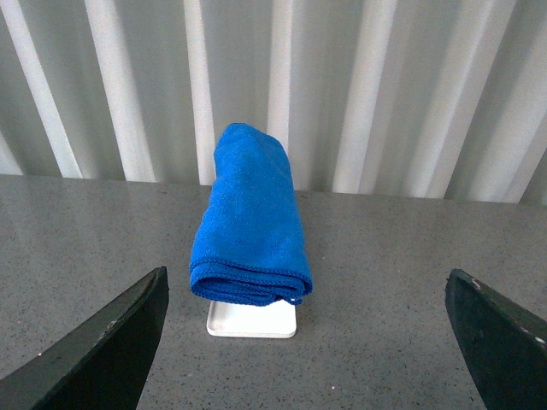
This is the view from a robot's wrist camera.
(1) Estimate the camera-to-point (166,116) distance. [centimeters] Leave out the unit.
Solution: 65.4
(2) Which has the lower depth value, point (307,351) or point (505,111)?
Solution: point (307,351)
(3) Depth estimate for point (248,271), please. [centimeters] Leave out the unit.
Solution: 30.2
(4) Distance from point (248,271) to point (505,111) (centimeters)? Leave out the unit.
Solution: 60.4
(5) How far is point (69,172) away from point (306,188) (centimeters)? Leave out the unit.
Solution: 49.2
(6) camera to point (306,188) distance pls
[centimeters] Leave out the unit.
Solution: 71.6
